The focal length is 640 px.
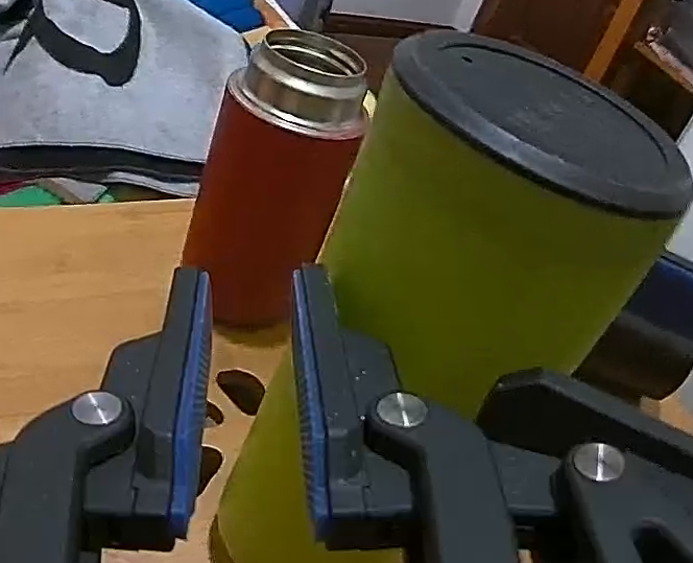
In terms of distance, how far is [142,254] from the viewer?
0.310m

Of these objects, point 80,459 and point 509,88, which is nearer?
point 80,459

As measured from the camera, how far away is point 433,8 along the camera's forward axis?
2468 millimetres

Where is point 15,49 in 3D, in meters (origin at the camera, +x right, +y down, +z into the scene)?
(-0.264, -0.176, 0.437)

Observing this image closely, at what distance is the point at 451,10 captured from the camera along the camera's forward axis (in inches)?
99.61

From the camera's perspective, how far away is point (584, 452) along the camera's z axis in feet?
0.259

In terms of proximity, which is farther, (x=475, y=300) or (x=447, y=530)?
(x=475, y=300)

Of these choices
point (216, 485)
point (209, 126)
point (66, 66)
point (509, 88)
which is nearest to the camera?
point (509, 88)

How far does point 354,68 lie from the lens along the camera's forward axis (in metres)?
0.250

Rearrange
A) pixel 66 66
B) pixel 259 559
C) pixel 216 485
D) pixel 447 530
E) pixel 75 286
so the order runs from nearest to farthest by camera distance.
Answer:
pixel 447 530 < pixel 259 559 < pixel 216 485 < pixel 75 286 < pixel 66 66

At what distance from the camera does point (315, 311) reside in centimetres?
11.0

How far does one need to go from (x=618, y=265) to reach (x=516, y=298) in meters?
0.018

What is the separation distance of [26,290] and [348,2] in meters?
2.198

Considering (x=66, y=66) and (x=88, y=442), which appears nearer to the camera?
(x=88, y=442)

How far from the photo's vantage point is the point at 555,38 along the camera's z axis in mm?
2225

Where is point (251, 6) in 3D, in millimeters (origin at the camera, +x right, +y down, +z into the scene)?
(-124, -363, 790)

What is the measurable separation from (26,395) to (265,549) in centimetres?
11.5

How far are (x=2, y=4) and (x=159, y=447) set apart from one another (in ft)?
1.760

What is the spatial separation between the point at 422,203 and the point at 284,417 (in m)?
0.071

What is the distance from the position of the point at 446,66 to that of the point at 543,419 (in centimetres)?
6.3

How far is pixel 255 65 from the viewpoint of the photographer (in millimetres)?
230

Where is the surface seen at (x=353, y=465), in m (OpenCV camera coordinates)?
(0.001, 0.024, 0.080)

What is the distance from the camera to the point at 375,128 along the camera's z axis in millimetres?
112
